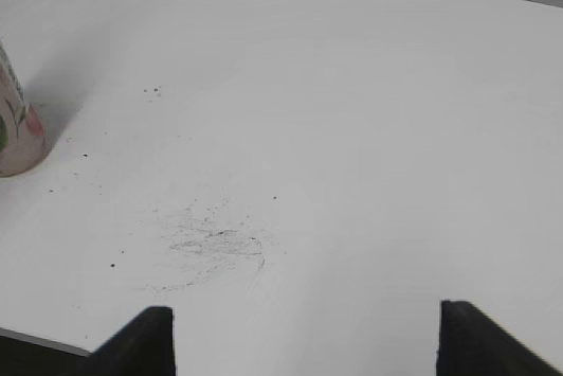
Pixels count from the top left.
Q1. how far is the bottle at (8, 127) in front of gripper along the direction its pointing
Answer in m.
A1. 0.308

